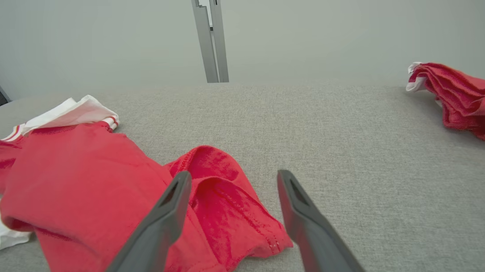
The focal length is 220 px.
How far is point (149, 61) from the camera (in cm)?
73.3
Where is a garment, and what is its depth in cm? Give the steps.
Position in the image: (470, 118)
Edge pixels: (454, 128), (467, 75)
Apparent size = sqrt((467 - 454)^2 + (128 - 75)^2) = 55 px
True size: about 5.8 cm
Distance = focal length * true size / apparent size = 220 * 5.8 / 55 = 23.2 cm
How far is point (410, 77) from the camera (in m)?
0.303
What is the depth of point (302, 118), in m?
0.286
